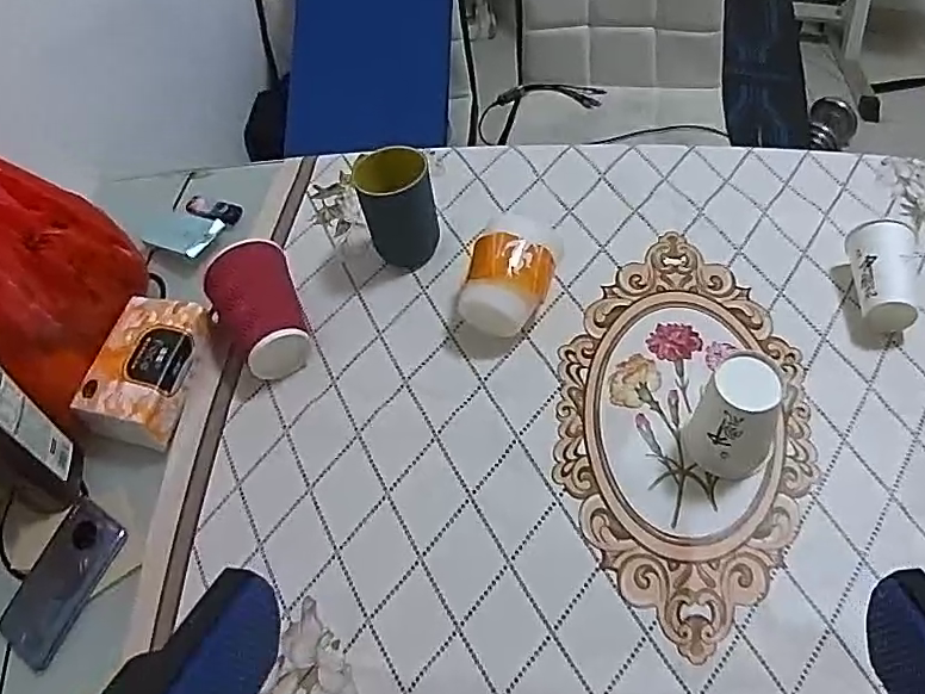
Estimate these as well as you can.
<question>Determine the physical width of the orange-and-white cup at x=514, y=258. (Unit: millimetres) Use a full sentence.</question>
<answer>The orange-and-white cup at x=514, y=258 measures 70mm across.</answer>
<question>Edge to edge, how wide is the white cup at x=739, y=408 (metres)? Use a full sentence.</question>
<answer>For the white cup at x=739, y=408, the width is 0.062m.</answer>
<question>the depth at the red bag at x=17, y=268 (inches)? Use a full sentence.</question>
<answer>The red bag at x=17, y=268 is at a depth of 21.1in.</answer>
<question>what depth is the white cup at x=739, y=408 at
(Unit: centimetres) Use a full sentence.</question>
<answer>Looking through the camera, the white cup at x=739, y=408 is about 50.4cm away.</answer>
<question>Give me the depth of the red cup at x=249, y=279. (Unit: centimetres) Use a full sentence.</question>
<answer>From where the picture was taken, the red cup at x=249, y=279 is about 61.2cm away.</answer>
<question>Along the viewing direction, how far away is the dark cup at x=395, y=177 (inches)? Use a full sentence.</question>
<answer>Relative to the camera, the dark cup at x=395, y=177 sits at a depth of 26.3in.</answer>
